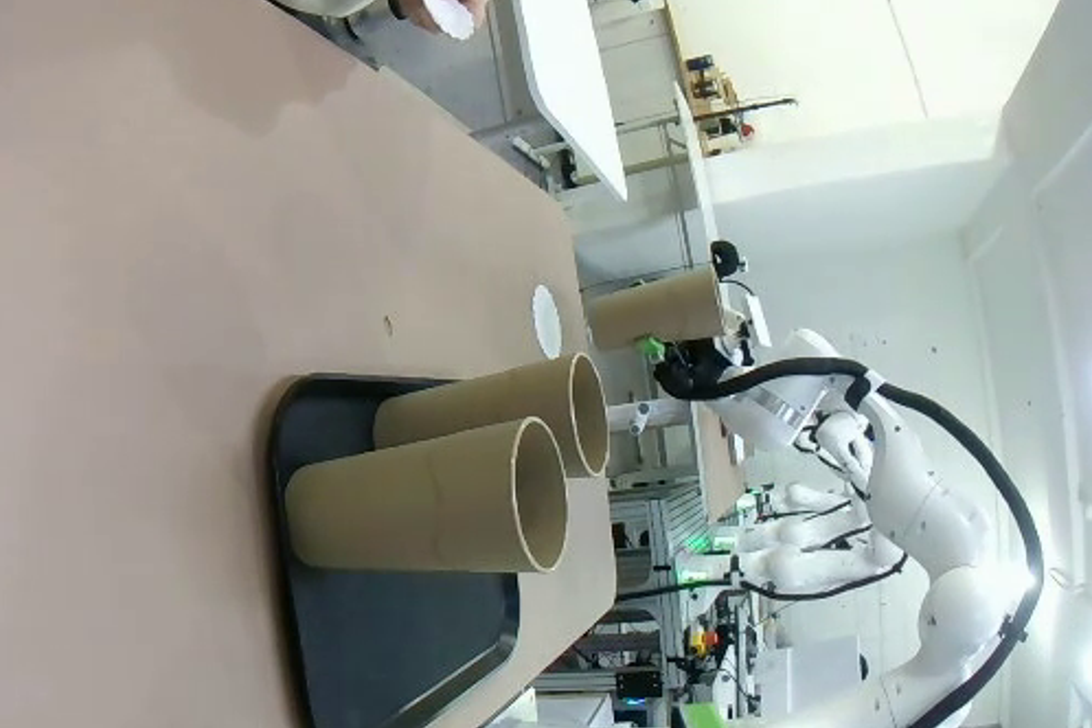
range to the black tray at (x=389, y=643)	57.0 cm
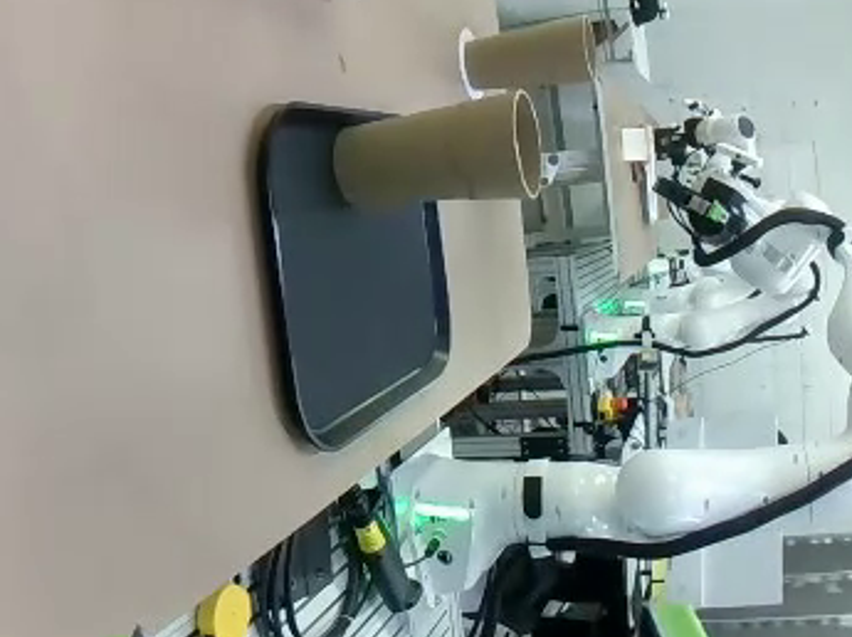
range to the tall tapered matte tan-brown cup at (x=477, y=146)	66.6 cm
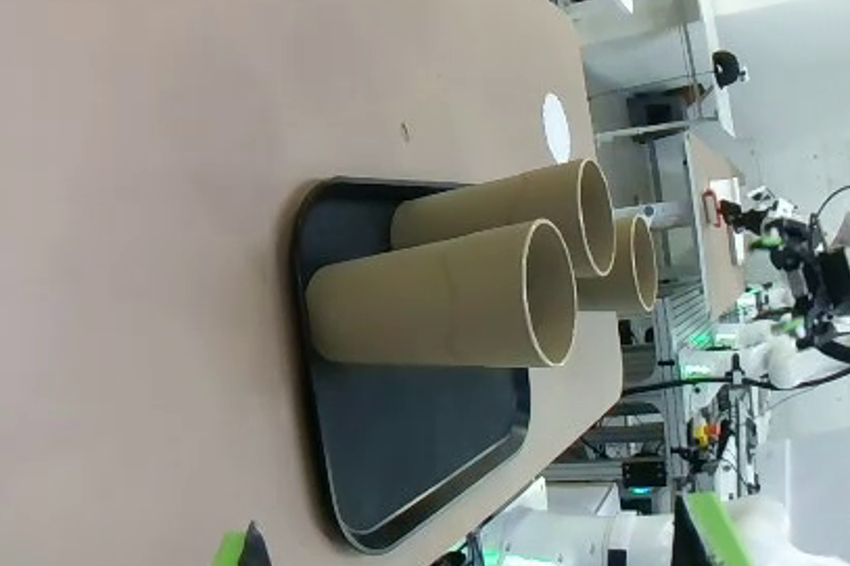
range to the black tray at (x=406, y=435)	57.0 cm
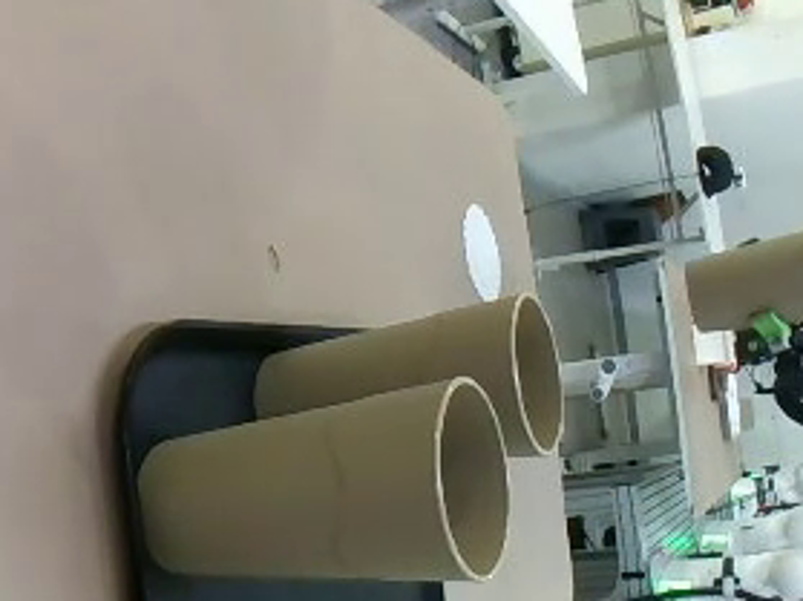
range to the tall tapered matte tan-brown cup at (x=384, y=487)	41.0 cm
